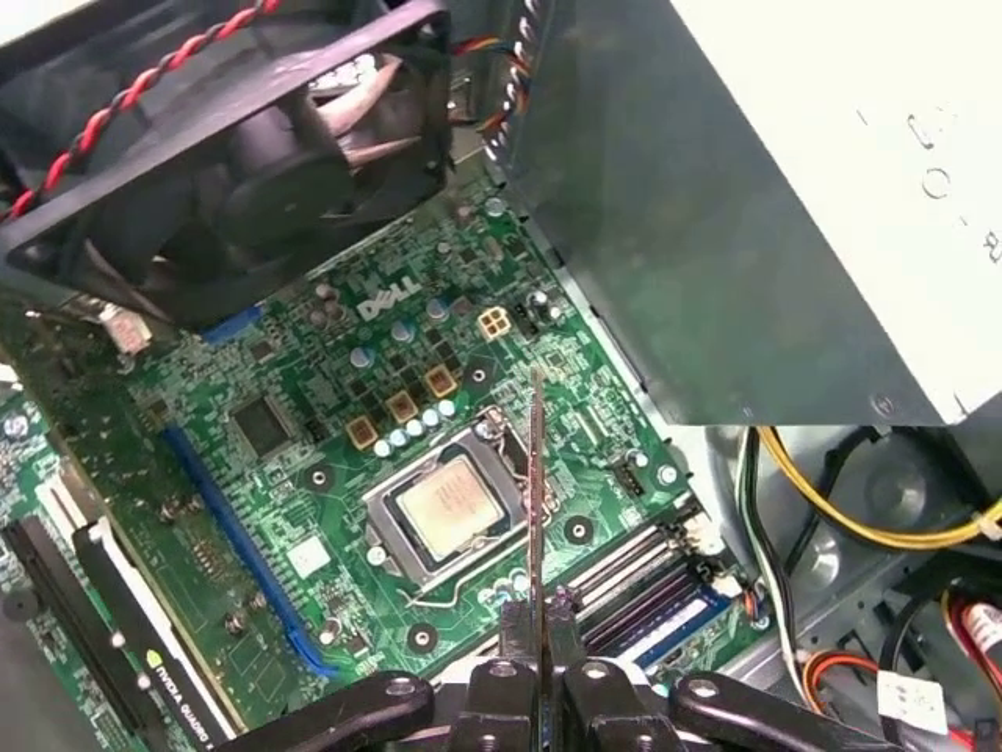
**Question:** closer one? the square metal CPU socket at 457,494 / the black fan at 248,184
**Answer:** black fan

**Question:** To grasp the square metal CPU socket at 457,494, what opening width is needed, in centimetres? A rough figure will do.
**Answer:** 6

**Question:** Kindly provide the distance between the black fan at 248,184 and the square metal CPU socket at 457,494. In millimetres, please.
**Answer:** 143

